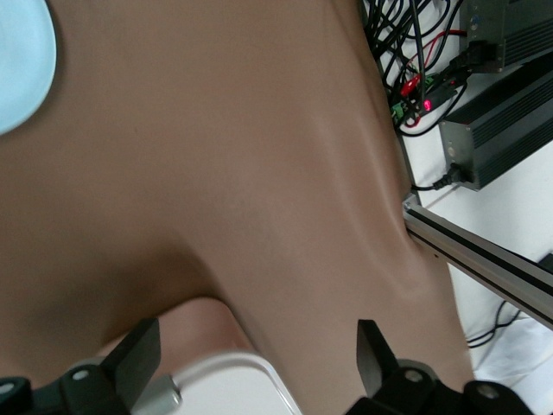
The distance from the camera to the point at (30, 243) minus the distance to the point at (465, 391) comes out to 261 millimeters.
The distance from the camera to the point at (297, 374) minus the distance to the point at (114, 81) comes out to 266 millimeters.
The distance from the camera to the point at (489, 162) minus the distance to the point at (108, 175) comes out to 135 millimeters.
